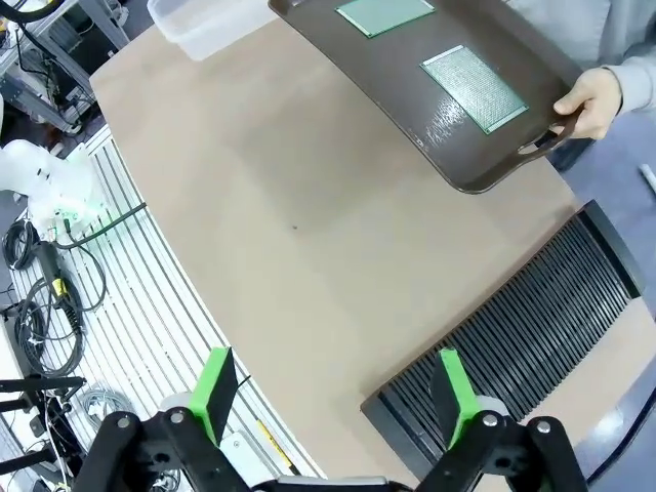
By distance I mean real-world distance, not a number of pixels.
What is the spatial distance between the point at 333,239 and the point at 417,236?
4.94 inches

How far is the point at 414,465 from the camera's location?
0.435 m

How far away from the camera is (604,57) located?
36.6 cm

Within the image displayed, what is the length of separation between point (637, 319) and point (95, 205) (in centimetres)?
113.9

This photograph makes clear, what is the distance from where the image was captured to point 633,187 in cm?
133.9

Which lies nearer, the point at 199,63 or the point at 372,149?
the point at 372,149

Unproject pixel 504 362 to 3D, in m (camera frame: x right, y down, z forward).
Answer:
(0.256, 0.156, 0.472)

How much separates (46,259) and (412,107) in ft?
2.768

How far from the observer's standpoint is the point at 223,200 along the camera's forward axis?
57.4 cm

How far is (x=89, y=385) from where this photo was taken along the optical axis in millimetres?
682

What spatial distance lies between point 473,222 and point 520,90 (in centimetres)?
21.6

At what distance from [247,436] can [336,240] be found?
41.5 centimetres

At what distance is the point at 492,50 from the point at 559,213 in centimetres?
28.6

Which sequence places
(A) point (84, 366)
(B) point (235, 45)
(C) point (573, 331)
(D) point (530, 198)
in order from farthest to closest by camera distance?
(A) point (84, 366) > (B) point (235, 45) > (D) point (530, 198) > (C) point (573, 331)

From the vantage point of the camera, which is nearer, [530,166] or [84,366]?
[530,166]

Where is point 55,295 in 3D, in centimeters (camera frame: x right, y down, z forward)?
(-62.7, 9.6, 68.0)

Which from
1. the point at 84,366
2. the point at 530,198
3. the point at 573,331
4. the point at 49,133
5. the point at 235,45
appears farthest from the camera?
the point at 49,133

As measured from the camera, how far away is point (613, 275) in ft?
1.543

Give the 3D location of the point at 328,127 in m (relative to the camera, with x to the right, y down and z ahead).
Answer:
(0.002, -0.208, 0.578)

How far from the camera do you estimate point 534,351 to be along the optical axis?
469mm

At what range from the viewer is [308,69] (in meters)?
0.602

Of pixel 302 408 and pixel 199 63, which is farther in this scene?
pixel 199 63

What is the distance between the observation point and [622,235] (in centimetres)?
131.2
